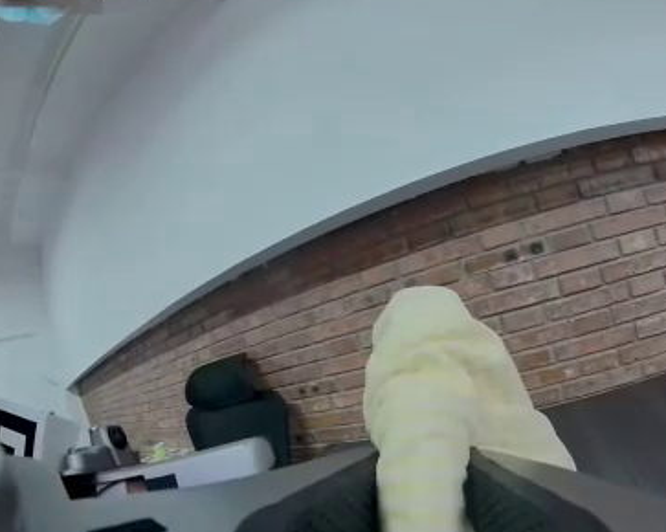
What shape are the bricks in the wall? The bricks are rectangular.
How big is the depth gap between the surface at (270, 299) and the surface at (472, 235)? Approximately 13.5 inches.
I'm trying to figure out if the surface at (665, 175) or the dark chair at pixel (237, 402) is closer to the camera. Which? The surface at (665, 175).
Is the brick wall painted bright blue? No, it's reddish-brown.
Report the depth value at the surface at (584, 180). Approximately 20.0 inches.
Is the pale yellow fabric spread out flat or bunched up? Bunched up.
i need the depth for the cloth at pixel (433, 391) Approximately 3.6 inches.
